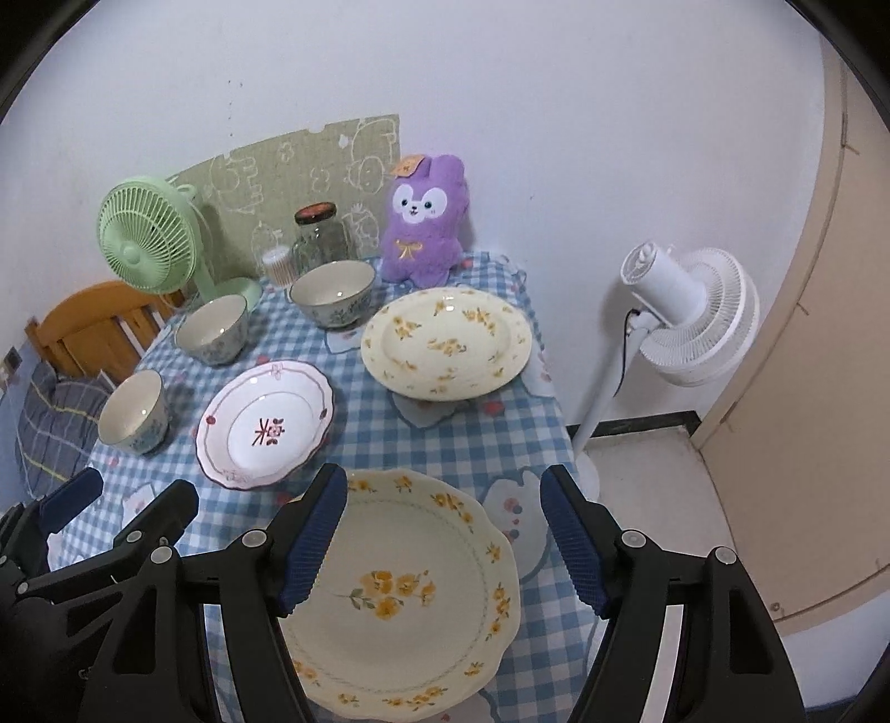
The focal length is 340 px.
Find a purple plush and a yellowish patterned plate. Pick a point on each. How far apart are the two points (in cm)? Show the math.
Purple plush: pixel (428, 202), depth: about 46.9 cm
Yellowish patterned plate: pixel (440, 345), depth: about 44.1 cm
Gap across the image: about 22.6 cm
Depth gap = 46.9 - 44.1 = 2.8 cm
Distance = sqrt(gap across the image^2 + depth gap^2) = sqrt(22.6^2 + 2.8^2) = 22.8 cm
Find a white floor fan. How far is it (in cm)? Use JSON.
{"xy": [693, 327], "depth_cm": 48.6}
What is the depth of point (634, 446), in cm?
112.2
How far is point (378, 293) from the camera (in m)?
0.539
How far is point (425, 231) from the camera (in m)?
0.483
